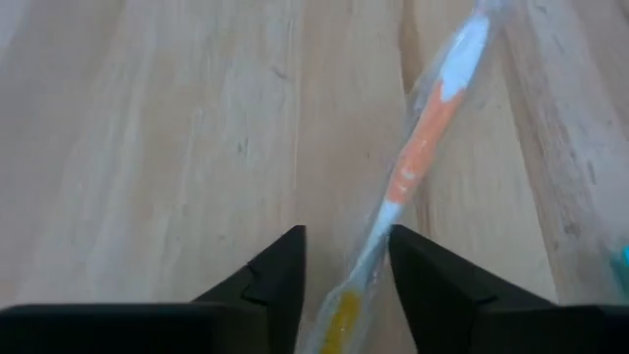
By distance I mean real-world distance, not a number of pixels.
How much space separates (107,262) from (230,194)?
4.9cm

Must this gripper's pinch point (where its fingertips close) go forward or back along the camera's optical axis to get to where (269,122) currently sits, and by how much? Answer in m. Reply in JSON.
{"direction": "forward", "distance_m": 0.028}

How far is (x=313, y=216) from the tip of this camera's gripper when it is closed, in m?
0.017

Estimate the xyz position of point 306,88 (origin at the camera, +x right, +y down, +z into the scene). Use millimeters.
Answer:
(-5, -41, 145)

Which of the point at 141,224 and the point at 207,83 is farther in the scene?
the point at 207,83

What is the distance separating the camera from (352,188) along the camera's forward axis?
0.413 feet

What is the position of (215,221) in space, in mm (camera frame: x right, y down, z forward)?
(-38, 16, 120)

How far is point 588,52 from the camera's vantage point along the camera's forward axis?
156 millimetres

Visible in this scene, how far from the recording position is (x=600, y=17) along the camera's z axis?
16.6 centimetres

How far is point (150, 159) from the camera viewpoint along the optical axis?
12.9cm

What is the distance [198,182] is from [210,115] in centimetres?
3.1

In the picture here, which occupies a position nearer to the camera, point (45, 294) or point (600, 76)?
point (45, 294)

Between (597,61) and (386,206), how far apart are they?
13.3 cm

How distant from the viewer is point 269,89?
0.144 metres

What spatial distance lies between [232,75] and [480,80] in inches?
4.55

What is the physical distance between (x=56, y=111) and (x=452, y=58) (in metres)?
0.182

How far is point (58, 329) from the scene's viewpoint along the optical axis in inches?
1.42

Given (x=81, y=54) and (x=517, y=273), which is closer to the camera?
(x=517, y=273)

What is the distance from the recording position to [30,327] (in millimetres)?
36

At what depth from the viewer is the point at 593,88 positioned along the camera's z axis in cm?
14.8

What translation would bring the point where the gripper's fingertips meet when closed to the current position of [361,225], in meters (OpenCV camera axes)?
(0.007, -0.002, 0.011)

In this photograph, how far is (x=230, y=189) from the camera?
12.5cm

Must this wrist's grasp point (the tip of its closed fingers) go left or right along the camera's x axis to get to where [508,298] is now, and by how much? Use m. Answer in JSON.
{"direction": "right", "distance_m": 0.026}

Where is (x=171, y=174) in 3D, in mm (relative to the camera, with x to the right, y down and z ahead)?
(-58, -2, 127)

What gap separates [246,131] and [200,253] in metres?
0.053
